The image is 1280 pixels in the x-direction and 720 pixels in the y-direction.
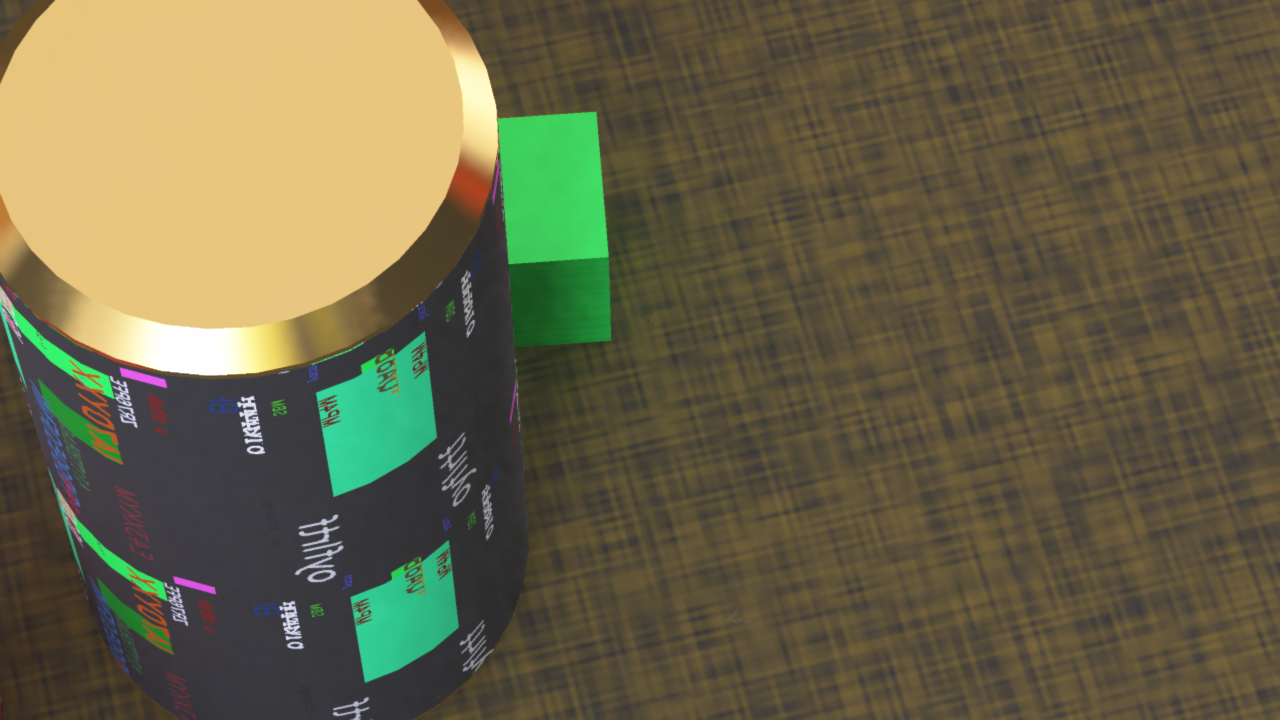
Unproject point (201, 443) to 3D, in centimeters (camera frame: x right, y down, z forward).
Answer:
(-5.4, 1.0, 49.2)

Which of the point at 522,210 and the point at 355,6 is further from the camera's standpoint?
the point at 522,210

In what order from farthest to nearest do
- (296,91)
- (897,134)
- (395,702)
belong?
1. (897,134)
2. (395,702)
3. (296,91)

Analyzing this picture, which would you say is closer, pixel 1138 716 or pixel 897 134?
pixel 1138 716

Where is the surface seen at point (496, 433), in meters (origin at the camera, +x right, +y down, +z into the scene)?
(-0.019, 0.010, 0.534)

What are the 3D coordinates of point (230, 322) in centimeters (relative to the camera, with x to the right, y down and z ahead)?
(-4.9, -0.4, 47.5)

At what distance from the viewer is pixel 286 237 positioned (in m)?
0.480

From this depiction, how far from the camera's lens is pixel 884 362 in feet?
2.003

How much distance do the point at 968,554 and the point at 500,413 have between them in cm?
9.4

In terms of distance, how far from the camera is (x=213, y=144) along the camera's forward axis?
487 mm

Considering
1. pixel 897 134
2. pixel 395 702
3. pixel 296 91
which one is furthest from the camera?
pixel 897 134

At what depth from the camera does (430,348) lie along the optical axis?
19.39 inches

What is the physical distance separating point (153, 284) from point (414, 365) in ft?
0.116

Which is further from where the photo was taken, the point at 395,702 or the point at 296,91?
the point at 395,702

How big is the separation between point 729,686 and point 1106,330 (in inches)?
3.29

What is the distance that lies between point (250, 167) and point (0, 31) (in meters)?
0.168

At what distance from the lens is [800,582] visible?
1.945 ft

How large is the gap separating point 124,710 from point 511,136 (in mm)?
103

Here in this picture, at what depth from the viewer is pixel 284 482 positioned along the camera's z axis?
1.646ft

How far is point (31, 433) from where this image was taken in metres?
0.606

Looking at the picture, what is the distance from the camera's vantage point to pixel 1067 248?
0.620 m

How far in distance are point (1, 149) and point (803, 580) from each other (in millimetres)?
159

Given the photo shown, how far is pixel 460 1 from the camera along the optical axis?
643 mm
